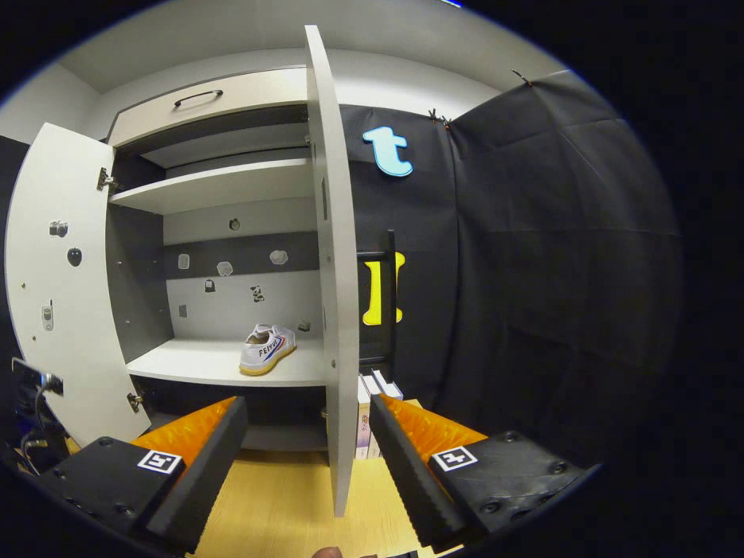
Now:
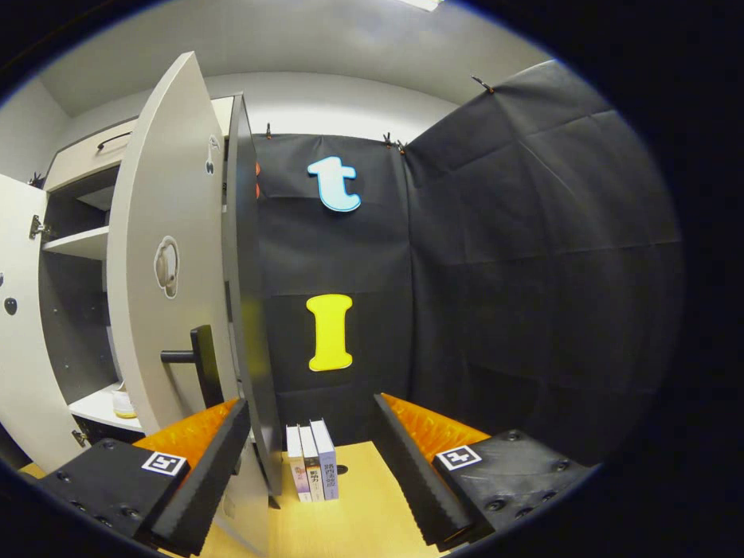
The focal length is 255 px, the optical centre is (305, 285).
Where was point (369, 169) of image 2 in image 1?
[418, 140]
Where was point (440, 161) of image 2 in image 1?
[484, 139]
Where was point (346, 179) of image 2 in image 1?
[398, 147]
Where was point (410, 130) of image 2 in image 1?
[451, 107]
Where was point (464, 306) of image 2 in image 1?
[506, 271]
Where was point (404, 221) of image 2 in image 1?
[451, 190]
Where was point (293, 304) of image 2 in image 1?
hidden
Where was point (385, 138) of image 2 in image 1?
[431, 113]
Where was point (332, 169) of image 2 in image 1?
[385, 138]
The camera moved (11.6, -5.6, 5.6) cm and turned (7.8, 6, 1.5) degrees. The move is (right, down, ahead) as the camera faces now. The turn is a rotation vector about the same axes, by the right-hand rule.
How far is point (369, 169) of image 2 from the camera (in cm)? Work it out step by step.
In image 1: (418, 140)
Lens distortion: too large to triangulate
Depth by eye ≈ 101.2 cm
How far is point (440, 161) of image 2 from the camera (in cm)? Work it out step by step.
In image 1: (484, 139)
Lens distortion: too large to triangulate
Depth by eye ≈ 78.6 cm
